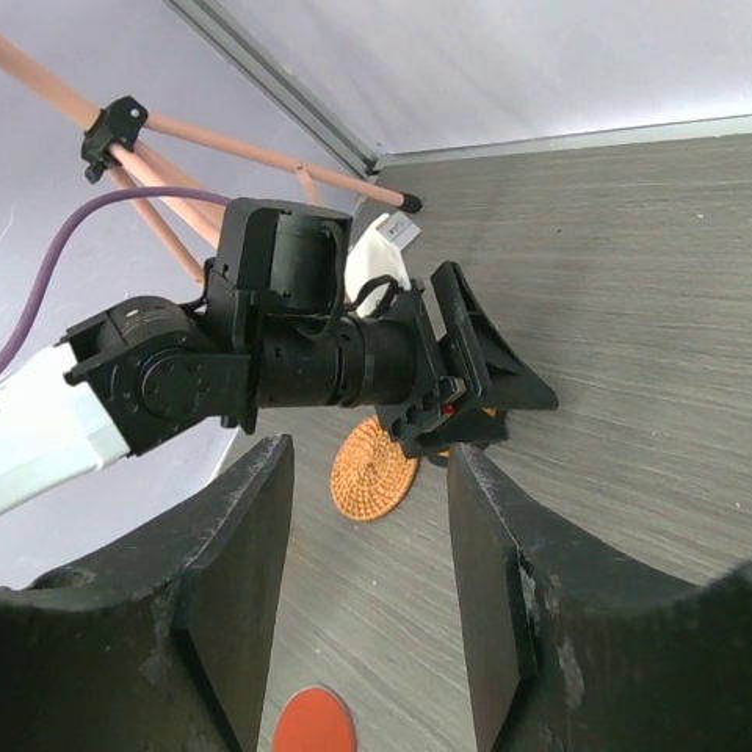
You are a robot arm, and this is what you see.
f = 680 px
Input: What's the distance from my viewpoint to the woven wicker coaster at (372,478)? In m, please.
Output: The depth of the woven wicker coaster at (372,478) is 0.585 m.
